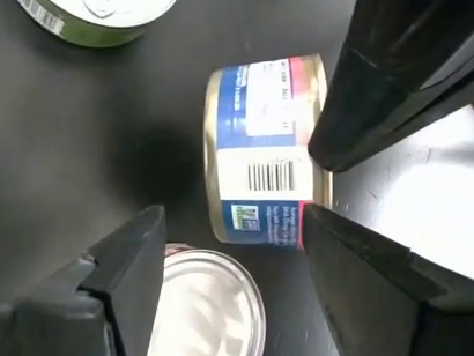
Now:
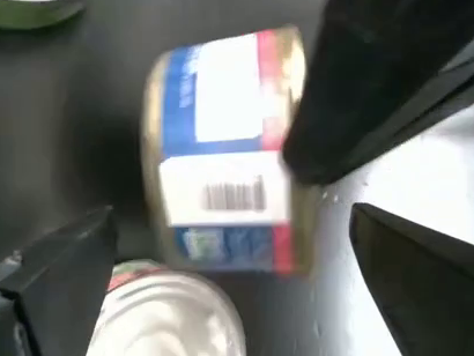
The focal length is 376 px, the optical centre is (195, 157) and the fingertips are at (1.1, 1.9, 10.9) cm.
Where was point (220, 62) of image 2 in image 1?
[263, 79]
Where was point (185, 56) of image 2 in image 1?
[236, 73]
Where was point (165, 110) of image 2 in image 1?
[224, 114]
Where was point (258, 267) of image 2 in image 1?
[283, 236]
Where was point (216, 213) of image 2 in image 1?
[257, 192]
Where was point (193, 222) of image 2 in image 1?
[238, 199]
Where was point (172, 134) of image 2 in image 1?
[228, 131]
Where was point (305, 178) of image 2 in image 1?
[326, 166]
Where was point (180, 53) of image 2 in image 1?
[232, 71]
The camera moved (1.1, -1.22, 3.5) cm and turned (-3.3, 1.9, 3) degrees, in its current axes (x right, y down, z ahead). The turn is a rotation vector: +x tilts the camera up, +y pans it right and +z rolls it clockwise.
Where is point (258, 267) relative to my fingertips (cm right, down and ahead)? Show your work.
Same point in image 1: (283, 236)
Lens distortion: small
With the camera's turn undone = (283, 236) rotated by (3.3, -1.9, -3) degrees = (273, 209)
Disparity in y = 209 - 267 = -58 px
Pixels from centre = 209 - 157 = 52 px
Depth = (focal length * move down - pixels from centre * move ahead) / disparity = (376 * (-1.22) - 52 * 3.5) / (-58) = (-458.72 - 182) / (-58) = -640.72 / (-58) = 11.0 cm
Right of the camera = (x - centre x) * depth / focal length = (258 - 195) * 11.0 / 376 = 1.8 cm
Down from the camera = (y - centre y) * depth / focal length = (267 - 157) * 11.0 / 376 = 3.2 cm
Offset = (right, down, depth) - fingertips = (1.8, 3.2, 11.0) - (1.1, 1.9, 10.9) = (0.7, 1.3, 0.1) cm
Would closing now pinch that exact spot? maybe
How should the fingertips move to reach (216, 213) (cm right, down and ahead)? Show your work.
Same point in image 1: (257, 192)
Lens distortion: small
With the camera's turn undone = (257, 192) rotated by (3.3, -1.9, -3) degrees = (245, 167)
Disparity in y = 167 - 213 = -46 px
Pixels from centre = 167 - 157 = 10 px
Depth = (focal length * move down - pixels from centre * move ahead) / disparity = (376 * (-1.22) - 10 * 3.5) / (-46) = (-458.72 - 35) / (-46) = -493.72 / (-46) = 10.7 cm
Right of the camera = (x - centre x) * depth / focal length = (216 - 195) * 10.7 / 376 = 0.6 cm
Down from the camera = (y - centre y) * depth / focal length = (213 - 157) * 10.7 / 376 = 1.6 cm
Offset = (right, down, depth) - fingertips = (0.6, 1.6, 10.7) - (1.1, 1.9, 10.9) = (-0.5, -0.3, -0.2) cm
Would closing now pinch that exact spot? yes
